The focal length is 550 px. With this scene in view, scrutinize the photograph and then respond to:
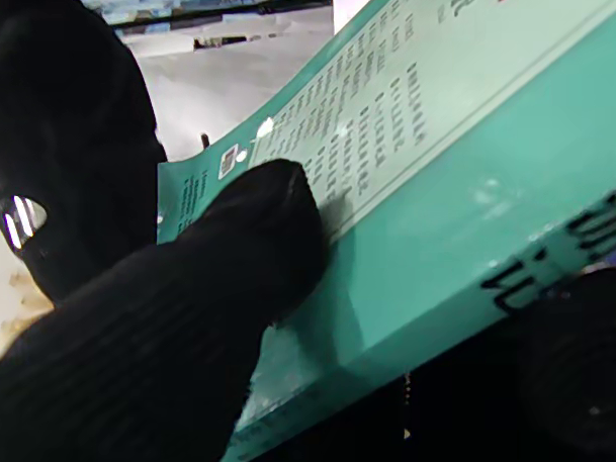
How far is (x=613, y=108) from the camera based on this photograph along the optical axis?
7.6cm

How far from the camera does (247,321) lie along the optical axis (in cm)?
7.8

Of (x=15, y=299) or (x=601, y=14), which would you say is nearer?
(x=601, y=14)

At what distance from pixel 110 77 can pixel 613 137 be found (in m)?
0.231

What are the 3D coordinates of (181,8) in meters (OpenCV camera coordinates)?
(-0.408, -0.715, 1.912)

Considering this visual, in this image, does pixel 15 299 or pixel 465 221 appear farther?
pixel 15 299

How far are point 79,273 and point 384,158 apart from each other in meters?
0.167

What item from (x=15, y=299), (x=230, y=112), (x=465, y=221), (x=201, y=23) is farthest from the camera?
(x=230, y=112)

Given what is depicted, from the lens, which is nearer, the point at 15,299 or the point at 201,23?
the point at 15,299

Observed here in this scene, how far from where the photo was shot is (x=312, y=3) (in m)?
1.863

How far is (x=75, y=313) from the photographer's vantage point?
2.70 inches

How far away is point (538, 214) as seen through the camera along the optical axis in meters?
0.075

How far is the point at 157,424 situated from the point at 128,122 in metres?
0.224

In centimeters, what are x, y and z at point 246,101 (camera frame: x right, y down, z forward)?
(-27.3, -57.1, 258.3)

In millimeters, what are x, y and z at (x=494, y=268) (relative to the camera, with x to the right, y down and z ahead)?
(26, 5, 77)

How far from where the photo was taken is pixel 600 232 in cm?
7.2

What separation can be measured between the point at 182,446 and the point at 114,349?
0.046 ft

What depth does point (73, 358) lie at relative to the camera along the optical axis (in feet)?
0.207

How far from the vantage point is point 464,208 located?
8.8 centimetres

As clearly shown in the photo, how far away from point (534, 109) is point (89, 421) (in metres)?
0.077

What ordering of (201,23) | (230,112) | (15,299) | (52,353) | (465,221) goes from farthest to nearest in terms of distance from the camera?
(230,112)
(201,23)
(15,299)
(465,221)
(52,353)

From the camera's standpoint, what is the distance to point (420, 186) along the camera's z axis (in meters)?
0.100
